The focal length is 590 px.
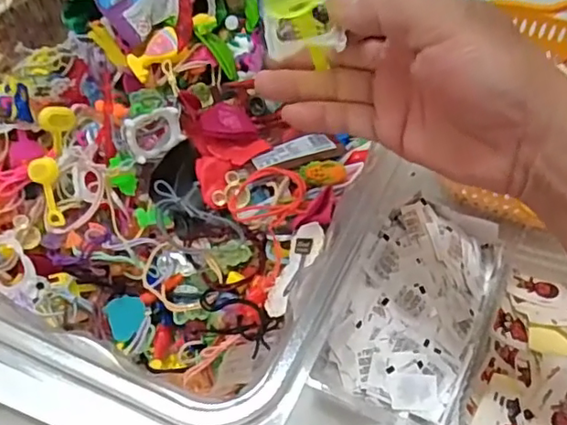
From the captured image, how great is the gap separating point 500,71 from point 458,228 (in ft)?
0.747

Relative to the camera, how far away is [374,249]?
0.408m

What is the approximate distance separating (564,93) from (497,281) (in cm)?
21.9

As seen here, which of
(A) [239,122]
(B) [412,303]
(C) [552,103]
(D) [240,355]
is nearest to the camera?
(C) [552,103]

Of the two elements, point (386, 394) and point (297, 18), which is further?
point (386, 394)

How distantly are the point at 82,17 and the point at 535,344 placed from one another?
1.443 ft

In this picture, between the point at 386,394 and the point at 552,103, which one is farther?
the point at 386,394

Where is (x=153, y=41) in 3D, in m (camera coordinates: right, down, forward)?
(-0.101, -0.133, 0.481)

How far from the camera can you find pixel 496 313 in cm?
42.7

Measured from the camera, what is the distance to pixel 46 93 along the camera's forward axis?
448 mm

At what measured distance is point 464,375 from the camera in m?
0.401

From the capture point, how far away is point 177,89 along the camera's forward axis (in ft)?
1.529

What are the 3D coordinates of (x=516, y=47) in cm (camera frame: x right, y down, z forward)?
(9.7, -6.8, 24.5)

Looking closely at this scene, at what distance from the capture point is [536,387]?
397mm

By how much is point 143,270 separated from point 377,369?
0.175 meters

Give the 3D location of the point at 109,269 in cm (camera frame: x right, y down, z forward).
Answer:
(-12.0, 4.0, 41.7)

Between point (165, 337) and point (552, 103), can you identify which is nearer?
point (552, 103)

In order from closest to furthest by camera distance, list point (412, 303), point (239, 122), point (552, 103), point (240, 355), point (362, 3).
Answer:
point (552, 103)
point (362, 3)
point (240, 355)
point (412, 303)
point (239, 122)

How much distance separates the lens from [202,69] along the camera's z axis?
1.613 ft

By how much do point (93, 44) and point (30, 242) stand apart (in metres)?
0.167

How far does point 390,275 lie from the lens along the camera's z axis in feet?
1.353

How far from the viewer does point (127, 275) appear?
417mm
